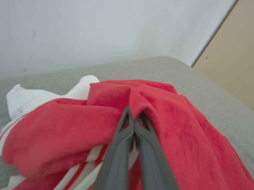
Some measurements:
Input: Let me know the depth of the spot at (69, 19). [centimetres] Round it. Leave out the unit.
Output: 37
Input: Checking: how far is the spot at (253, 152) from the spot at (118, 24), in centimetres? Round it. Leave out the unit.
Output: 50
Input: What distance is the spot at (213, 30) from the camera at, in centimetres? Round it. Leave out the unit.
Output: 107
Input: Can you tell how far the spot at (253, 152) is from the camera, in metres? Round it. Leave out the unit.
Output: 0.27
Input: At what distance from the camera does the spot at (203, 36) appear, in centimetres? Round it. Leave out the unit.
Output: 101
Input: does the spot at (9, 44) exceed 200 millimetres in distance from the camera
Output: Yes
